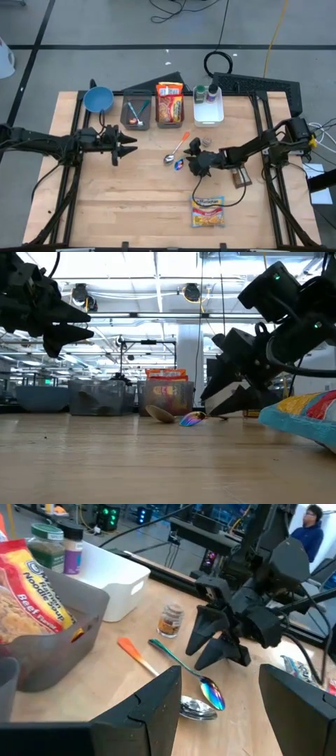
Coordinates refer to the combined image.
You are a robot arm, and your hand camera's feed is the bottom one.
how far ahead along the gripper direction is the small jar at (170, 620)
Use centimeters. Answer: Roughly 30.0 centimeters.
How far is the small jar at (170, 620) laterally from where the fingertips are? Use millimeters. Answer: Estimate: 61 millimeters left.
